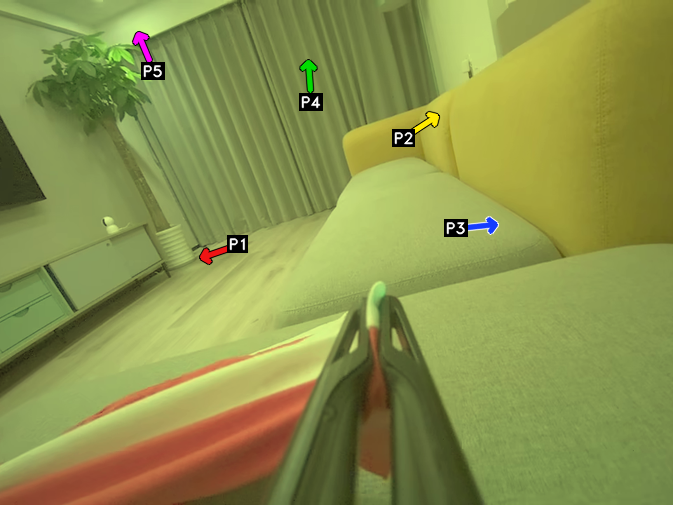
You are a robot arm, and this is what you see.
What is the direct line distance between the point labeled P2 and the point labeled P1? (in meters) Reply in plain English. About 2.66 m apart.
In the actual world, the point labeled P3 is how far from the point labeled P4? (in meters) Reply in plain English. Best guess: 3.39 m.
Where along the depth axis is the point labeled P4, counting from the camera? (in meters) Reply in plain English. About 3.49 m.
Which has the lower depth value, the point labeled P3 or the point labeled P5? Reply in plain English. That's the point labeled P3.
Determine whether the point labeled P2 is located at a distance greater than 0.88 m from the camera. yes
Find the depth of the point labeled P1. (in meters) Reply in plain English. Close to 3.54 m.
